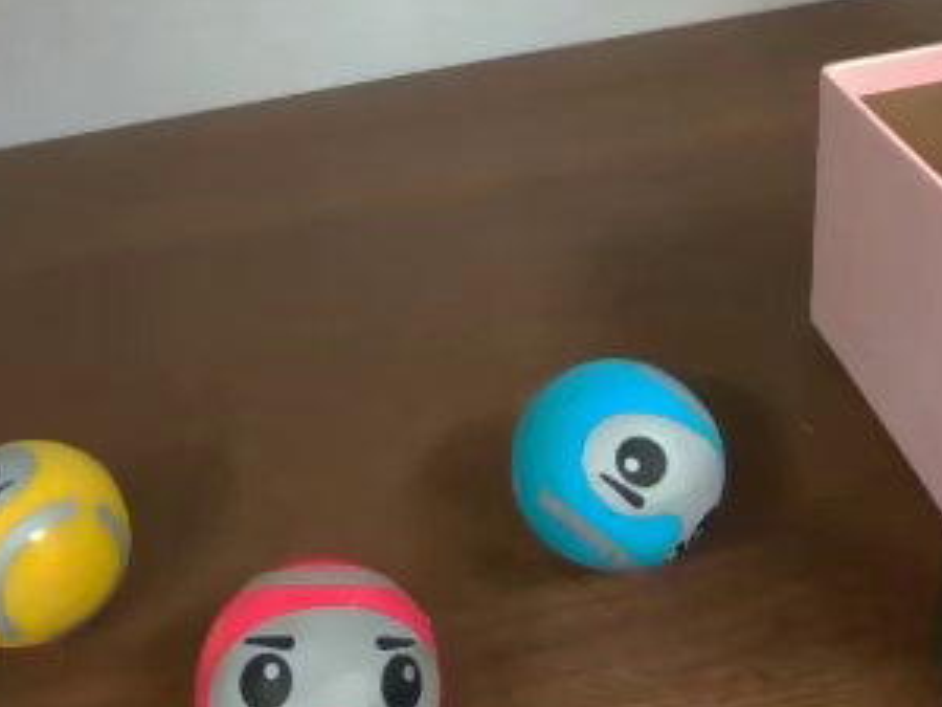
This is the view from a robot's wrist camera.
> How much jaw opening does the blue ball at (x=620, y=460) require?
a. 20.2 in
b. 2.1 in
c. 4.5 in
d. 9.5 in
b. 2.1 in
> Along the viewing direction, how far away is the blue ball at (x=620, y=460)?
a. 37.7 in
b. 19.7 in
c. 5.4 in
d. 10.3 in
d. 10.3 in
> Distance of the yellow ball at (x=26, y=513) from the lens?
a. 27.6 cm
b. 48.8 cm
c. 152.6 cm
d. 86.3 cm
a. 27.6 cm
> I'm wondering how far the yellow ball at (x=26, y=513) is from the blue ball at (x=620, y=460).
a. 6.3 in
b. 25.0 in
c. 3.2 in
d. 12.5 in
a. 6.3 in
